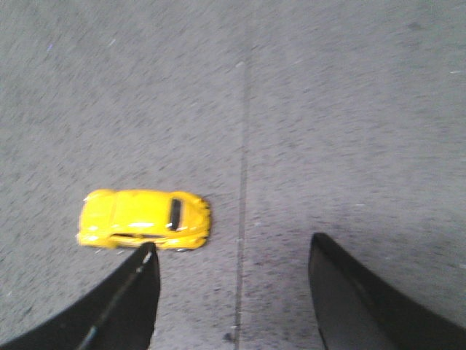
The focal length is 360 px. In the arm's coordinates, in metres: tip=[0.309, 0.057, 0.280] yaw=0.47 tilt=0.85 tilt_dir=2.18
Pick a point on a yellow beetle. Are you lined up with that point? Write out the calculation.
Yellow beetle: at (128, 218)
Where the gripper would land if it went straight down: (277, 315)
Offset right in the picture ≈ -0.104 m
Offset up in the picture ≈ 0.066 m
Picture right, in the arm's axes = (cos(yaw), sin(yaw)) = (cos(0.47), sin(0.47)) = (0.892, 0.453)
Picture up, in the arm's axes = (-sin(yaw), cos(yaw)) = (-0.453, 0.892)
Move = offset right × picture right + offset up × picture up = -0.104 × (0.892, 0.453) + 0.066 × (-0.453, 0.892) = (-0.123, 0.012) m
New position = tip + move = (0.309, 0.057) + (-0.123, 0.012) = (0.186, 0.069) m
Length of the move = √((-0.123)² + 0.012²) = 0.124 m
Lined up (within 0.02 m)? 0.124 ≥ 0.02, so no
